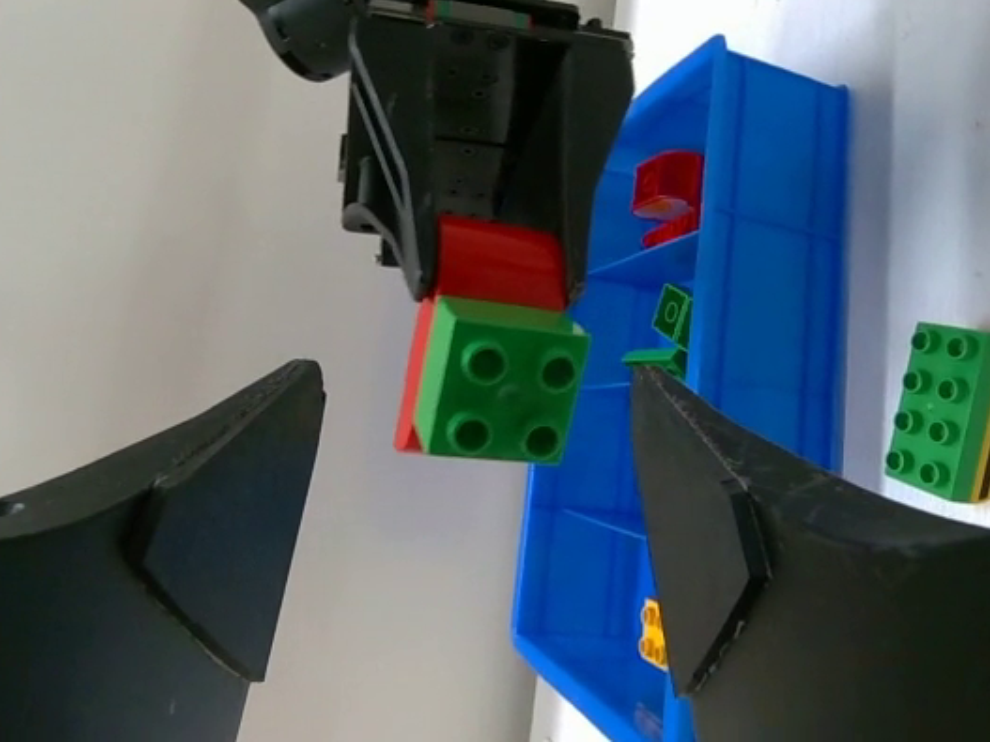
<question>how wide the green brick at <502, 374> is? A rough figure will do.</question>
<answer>Around 3 centimeters, I'd say.</answer>
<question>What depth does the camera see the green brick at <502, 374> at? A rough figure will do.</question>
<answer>The camera is 16 centimeters from the green brick at <502, 374>.</answer>
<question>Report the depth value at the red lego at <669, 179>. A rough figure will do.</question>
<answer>Around 48 centimeters.</answer>
